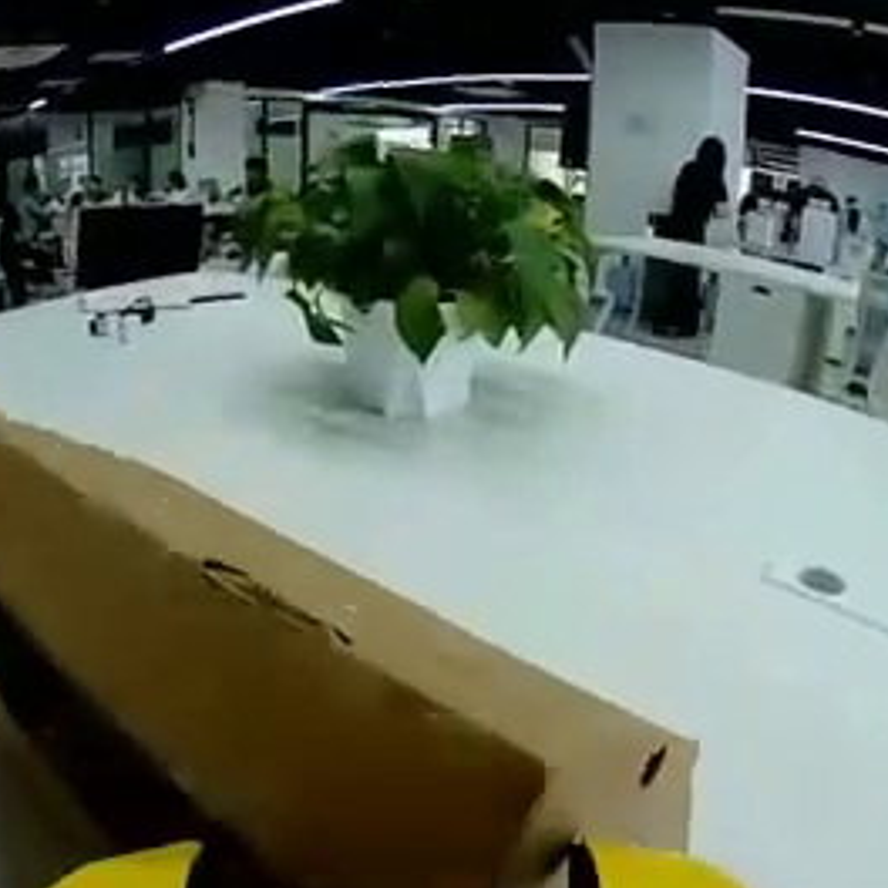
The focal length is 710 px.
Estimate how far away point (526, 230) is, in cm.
59.4
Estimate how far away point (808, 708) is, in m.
0.353
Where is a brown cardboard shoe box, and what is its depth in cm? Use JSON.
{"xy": [186, 677], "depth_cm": 12.2}
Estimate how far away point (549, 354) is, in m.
1.002
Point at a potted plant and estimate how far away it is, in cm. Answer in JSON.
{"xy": [418, 250], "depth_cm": 61.7}
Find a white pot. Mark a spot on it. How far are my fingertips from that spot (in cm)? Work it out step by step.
Where the fingertips would meet: at (446, 828), depth ≈ 12.8 cm
White pot: at (401, 385), depth ≈ 72.7 cm
Ahead = object depth − fingertip depth = 72.7 − 12.8 = 59.9 cm
Right of the fingertips ≈ 0.4 cm
Down from the fingertips ≈ -21.5 cm
Total distance = √(ahead² + right² + down²) = √(59.9² + 0.4² + (-21.5)²) = 63.6 cm
